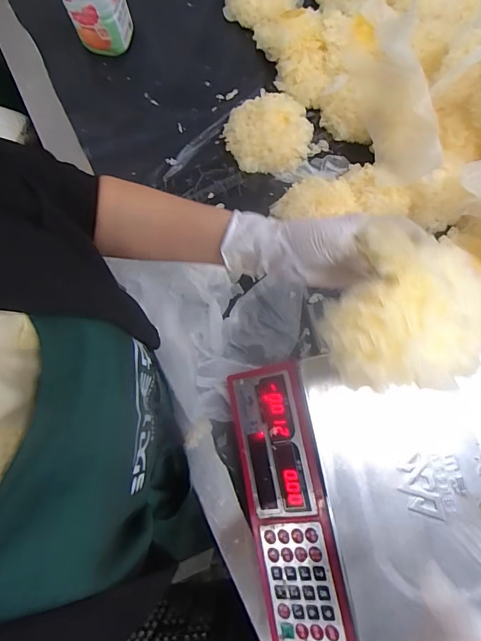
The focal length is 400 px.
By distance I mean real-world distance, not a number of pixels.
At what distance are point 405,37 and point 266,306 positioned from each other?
17.62 inches

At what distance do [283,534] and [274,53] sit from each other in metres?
0.698

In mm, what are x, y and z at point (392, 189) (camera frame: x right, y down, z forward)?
(206, -180, 516)

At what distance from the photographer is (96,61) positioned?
2.199 feet

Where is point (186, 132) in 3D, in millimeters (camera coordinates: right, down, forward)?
(-90, -313, 631)

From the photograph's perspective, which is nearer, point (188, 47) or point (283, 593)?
point (283, 593)

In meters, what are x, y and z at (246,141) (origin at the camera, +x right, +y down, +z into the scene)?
(0.009, -0.277, 0.585)

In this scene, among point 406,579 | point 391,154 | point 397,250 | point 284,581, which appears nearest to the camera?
point 397,250

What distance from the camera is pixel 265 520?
1.640ft

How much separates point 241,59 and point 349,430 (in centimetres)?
62.0

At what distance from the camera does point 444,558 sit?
428mm

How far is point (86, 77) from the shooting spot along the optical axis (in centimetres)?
66.3

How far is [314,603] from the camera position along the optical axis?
1.527 feet

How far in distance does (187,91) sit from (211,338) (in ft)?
1.434

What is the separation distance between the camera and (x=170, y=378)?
0.545m

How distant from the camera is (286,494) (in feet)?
1.610

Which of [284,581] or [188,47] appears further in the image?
[188,47]

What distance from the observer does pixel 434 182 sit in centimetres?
53.5

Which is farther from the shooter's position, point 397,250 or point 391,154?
point 391,154

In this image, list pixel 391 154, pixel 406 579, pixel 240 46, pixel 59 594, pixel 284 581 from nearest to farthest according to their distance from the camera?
pixel 59 594 → pixel 406 579 → pixel 284 581 → pixel 391 154 → pixel 240 46

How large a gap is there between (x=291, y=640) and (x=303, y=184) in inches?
21.67

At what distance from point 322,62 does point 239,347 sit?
47.2 cm

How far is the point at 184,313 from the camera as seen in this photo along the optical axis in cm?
54.2
